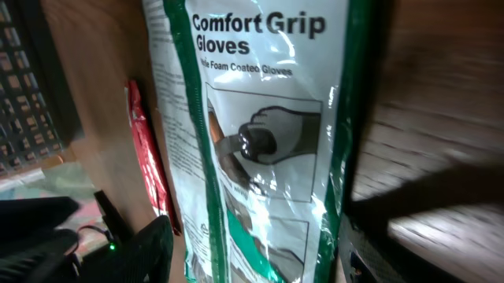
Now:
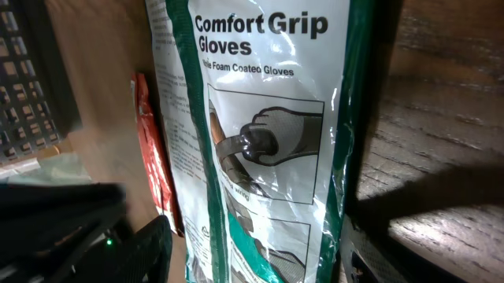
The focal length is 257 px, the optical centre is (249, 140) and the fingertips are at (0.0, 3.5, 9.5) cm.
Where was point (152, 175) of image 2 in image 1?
[147, 176]
